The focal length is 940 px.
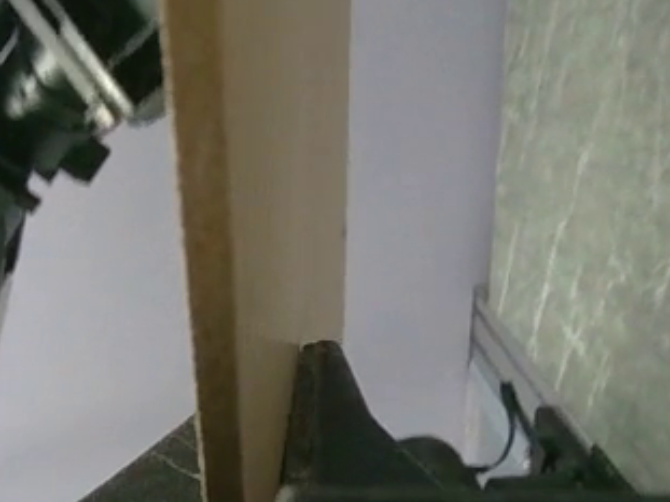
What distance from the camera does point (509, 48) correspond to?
0.760 metres

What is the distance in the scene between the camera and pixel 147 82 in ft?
1.229

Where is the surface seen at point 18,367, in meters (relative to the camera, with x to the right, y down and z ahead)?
(-0.284, 0.104, 0.836)

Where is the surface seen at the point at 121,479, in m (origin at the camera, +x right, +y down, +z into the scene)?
(-0.020, 0.021, 0.086)

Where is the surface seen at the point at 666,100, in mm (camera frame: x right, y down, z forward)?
(178, -81, 501)

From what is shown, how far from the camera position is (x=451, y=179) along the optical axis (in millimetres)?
833

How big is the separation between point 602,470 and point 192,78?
0.576 m

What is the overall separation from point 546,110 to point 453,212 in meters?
0.175

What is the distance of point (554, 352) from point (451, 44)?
0.918 feet

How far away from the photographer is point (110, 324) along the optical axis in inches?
32.85

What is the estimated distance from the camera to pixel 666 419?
1.680ft

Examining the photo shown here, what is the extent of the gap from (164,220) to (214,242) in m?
0.752

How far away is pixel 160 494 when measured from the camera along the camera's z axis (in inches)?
3.35

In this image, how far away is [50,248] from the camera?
807 millimetres

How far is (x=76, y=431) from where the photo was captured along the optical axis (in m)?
0.863

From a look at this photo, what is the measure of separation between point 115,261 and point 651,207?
1.553 feet

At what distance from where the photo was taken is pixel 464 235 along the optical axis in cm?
85.1
